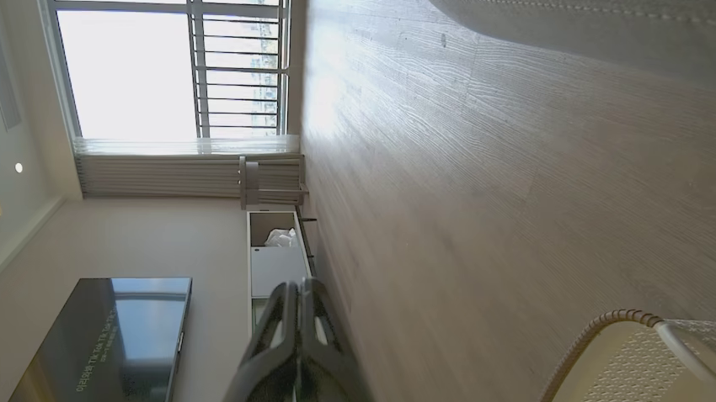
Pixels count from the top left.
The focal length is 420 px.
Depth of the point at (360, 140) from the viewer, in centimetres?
178.7 centimetres.
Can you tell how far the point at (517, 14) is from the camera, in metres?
0.276 metres.
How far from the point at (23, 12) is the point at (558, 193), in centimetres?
357.5 centimetres.
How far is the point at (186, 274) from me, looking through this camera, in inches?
99.4 inches.
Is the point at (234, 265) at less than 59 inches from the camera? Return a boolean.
False
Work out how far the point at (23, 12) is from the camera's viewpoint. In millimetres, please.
2662 millimetres.
